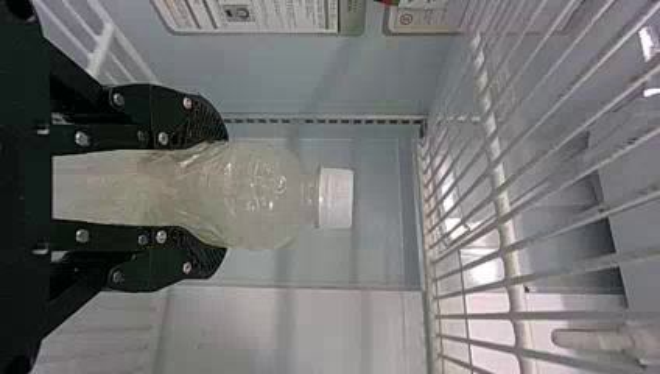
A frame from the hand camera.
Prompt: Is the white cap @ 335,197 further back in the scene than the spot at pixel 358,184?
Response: No.

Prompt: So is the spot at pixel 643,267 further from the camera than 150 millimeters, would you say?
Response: Yes.

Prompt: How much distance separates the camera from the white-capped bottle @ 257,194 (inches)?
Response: It's roughly 5.9 inches from the lens.

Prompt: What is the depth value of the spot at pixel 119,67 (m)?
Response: Estimated at 0.277 meters.

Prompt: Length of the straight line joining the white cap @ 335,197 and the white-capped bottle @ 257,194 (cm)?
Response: 3.7 centimeters

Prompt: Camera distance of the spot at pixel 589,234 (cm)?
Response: Roughly 36.8 centimeters from the viewpoint.

